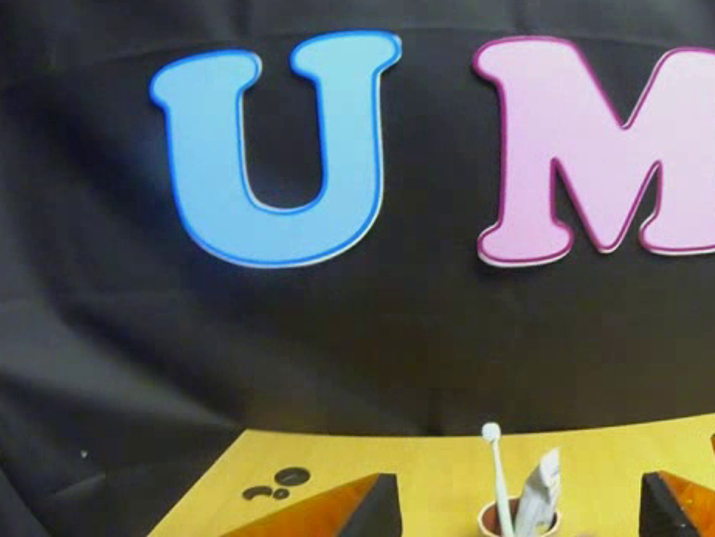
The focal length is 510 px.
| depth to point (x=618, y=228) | 0.566 metres |
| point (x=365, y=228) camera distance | 0.626 metres |
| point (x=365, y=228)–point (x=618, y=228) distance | 0.325 metres |
